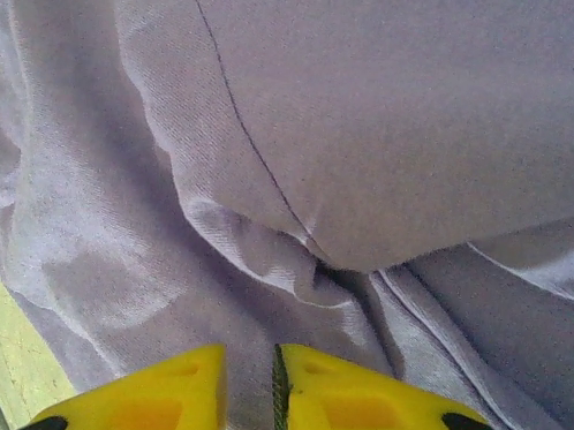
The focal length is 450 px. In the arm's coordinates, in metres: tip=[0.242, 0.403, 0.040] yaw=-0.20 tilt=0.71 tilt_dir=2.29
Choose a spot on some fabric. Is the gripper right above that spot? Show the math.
Fabric: pixel (196, 129)
Going straight down, the gripper lands at: (296, 339)
Offset right in the image ≈ -0.018 m
Offset up in the image ≈ 0.050 m
Image right, in the arm's axes = (cos(yaw), sin(yaw)) = (cos(-0.20), sin(-0.20)) = (0.980, -0.199)
Image up, in the arm's axes = (-sin(yaw), cos(yaw)) = (0.199, 0.980)
Move = offset right × image right + offset up × image up = -0.018 × (0.980, -0.199) + 0.050 × (0.199, 0.980) = (-0.008, 0.053) m
New position = tip + move = (0.242, 0.403) + (-0.008, 0.053) = (0.234, 0.456) m
Length of the move = √((-0.008)² + 0.053²) = 0.054 m
Lined up (within 0.02 m)? 0.054 ≥ 0.02, so no
